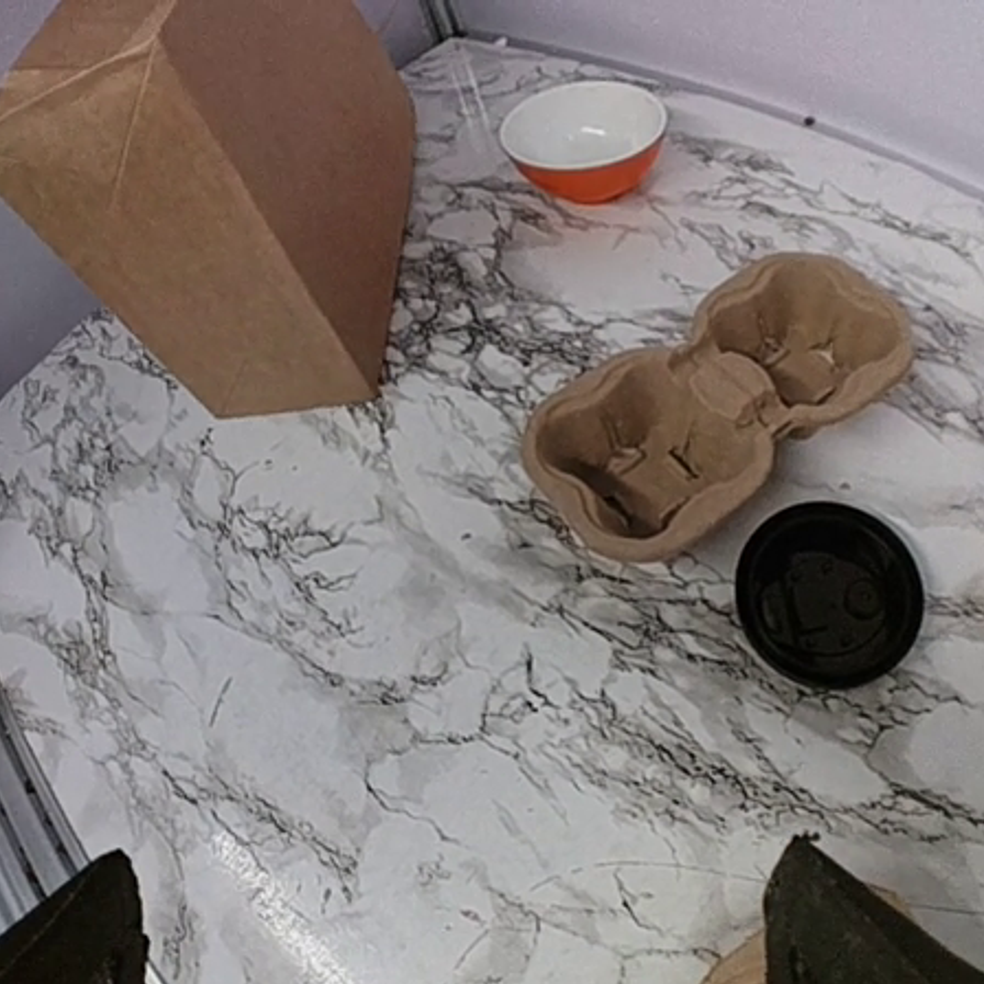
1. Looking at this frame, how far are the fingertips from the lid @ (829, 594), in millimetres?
291 millimetres
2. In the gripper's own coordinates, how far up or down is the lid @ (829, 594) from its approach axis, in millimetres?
Down by 85 millimetres
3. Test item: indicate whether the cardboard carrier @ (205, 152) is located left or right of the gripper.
Left
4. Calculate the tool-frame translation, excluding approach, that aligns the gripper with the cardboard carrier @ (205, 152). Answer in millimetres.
Left by 108 millimetres, up by 104 millimetres
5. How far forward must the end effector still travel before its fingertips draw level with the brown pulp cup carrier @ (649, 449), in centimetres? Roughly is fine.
30 centimetres
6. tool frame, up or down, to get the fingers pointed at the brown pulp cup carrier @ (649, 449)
Down
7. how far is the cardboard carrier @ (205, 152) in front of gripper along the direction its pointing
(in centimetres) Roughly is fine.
28 centimetres
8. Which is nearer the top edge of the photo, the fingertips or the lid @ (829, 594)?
The lid @ (829, 594)
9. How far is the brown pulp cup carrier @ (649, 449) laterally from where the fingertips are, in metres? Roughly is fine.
Right by 0.11 metres
